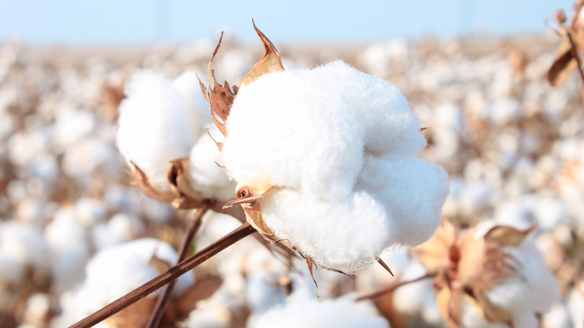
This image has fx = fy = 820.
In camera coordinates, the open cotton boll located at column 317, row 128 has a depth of 27 centimeters.
